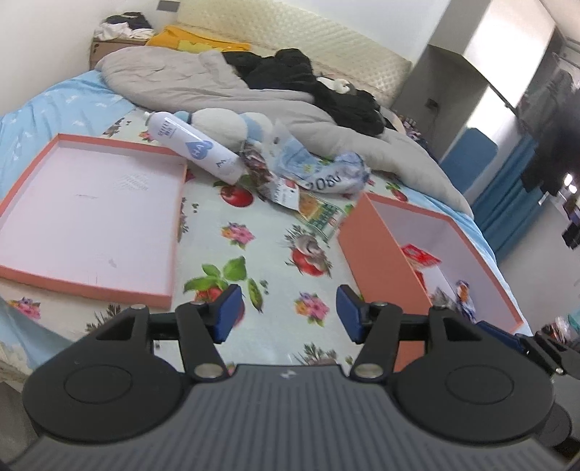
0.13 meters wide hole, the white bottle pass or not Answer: Yes.
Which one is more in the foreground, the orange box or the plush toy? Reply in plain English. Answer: The nearer to the camera, of the orange box and the plush toy, is the orange box.
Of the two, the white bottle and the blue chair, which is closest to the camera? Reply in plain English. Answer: For the white bottle versus the blue chair, closer to the camera is the white bottle.
